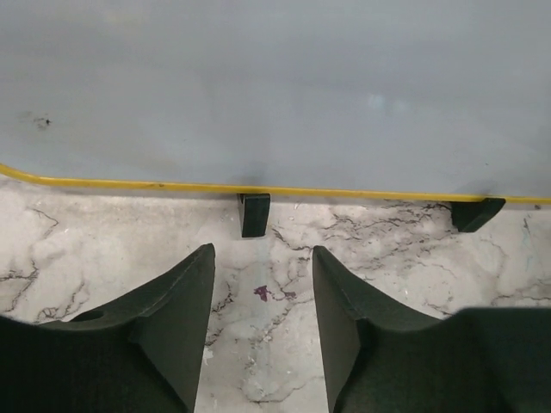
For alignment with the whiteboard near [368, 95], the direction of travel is right.
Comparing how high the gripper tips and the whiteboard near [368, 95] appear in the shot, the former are lower.
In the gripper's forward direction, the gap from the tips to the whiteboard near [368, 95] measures 3.4 cm.
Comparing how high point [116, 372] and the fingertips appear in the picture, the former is lower.
